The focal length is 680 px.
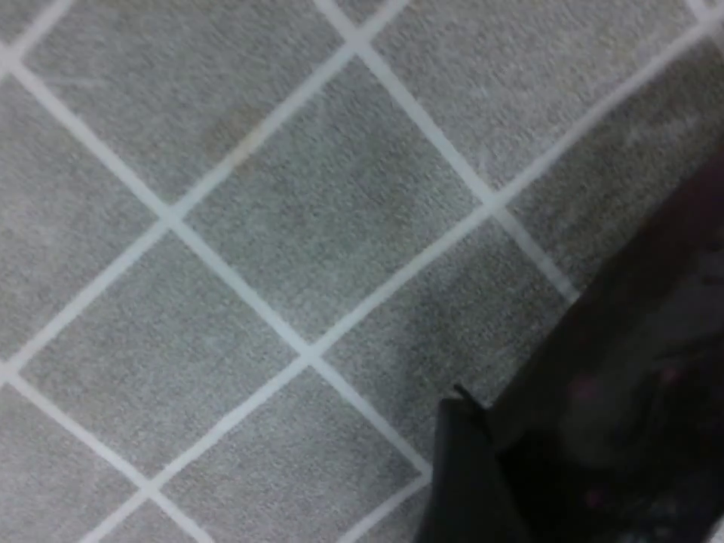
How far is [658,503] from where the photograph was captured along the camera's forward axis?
0.318ft

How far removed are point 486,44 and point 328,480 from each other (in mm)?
94

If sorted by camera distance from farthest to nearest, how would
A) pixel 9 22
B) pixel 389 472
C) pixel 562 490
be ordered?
1. pixel 389 472
2. pixel 9 22
3. pixel 562 490

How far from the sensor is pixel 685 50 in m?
0.12

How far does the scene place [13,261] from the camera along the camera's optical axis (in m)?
0.13

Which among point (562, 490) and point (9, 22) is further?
point (9, 22)

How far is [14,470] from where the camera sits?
147 mm

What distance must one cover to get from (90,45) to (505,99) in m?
0.07

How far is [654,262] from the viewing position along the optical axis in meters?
0.10

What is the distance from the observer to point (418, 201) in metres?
0.13

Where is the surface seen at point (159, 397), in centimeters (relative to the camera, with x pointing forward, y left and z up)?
(14.1, 4.2, -2.6)

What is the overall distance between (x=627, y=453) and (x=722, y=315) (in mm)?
23

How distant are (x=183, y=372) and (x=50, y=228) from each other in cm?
3.8

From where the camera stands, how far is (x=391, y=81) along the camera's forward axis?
0.12 meters

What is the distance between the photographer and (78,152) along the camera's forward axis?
127mm

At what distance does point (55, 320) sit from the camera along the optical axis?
137 mm

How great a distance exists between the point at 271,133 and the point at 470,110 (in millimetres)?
36

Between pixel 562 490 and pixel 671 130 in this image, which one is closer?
pixel 562 490

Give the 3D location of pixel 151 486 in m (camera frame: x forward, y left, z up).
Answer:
(0.148, 0.046, -0.047)

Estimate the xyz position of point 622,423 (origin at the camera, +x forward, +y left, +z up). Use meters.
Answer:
(0.098, -0.037, -0.022)

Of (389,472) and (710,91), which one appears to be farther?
(389,472)

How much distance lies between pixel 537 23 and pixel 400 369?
7.0cm

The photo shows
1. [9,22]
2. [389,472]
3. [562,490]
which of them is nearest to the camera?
[562,490]
